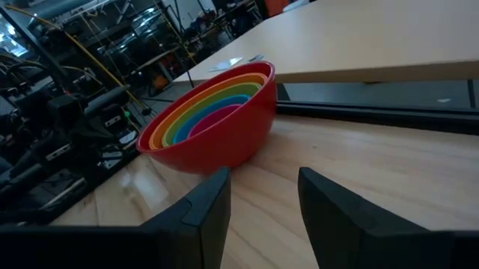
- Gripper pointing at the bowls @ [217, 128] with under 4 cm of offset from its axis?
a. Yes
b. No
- b
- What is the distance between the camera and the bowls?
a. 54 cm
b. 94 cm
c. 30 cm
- c
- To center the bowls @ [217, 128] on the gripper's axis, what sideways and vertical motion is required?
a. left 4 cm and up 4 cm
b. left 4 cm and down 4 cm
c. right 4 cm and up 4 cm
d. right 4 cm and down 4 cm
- b
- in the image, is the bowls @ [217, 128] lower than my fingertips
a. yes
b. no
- b
